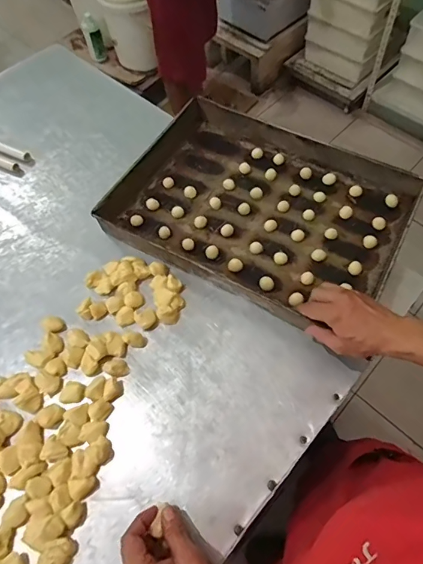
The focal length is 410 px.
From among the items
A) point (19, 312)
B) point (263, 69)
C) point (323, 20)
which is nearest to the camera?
point (19, 312)

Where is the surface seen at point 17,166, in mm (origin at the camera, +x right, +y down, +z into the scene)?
(-399, -240, 876)

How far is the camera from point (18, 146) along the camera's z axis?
35.99 inches

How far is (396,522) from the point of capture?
32.3 cm

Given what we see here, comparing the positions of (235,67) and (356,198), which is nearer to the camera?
(356,198)

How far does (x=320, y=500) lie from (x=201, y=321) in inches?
12.27

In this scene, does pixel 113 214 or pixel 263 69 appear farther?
pixel 263 69

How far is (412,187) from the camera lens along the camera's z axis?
2.442 ft

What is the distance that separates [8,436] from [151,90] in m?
1.920

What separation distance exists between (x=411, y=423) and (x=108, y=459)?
1.269m

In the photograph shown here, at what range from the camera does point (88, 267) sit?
76.3 cm

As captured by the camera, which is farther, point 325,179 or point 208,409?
point 325,179

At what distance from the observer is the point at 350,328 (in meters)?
0.551

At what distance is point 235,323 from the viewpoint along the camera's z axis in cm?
68.6

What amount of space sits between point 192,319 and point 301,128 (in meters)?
1.796

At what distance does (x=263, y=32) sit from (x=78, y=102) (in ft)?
4.562

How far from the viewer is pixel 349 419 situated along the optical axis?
1.409 m

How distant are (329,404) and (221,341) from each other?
191mm

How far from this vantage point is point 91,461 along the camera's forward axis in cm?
59.0

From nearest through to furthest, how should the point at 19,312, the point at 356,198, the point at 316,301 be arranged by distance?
the point at 316,301 → the point at 19,312 → the point at 356,198

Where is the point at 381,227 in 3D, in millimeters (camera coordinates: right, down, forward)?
(315, -102, 737)

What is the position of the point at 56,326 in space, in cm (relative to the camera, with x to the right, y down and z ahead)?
(-24.8, 6.9, 68.8)

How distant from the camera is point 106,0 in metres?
1.962
